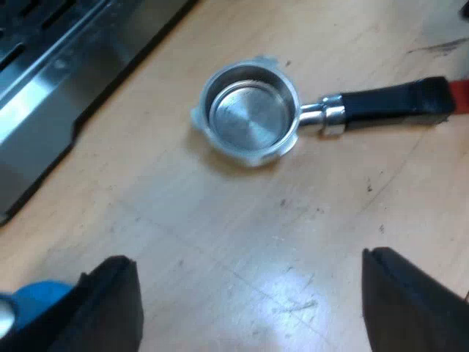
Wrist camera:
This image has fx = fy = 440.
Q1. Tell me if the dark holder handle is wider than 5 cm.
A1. no

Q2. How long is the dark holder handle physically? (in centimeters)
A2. around 7 cm

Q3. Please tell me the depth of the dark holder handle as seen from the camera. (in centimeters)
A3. around 28 cm

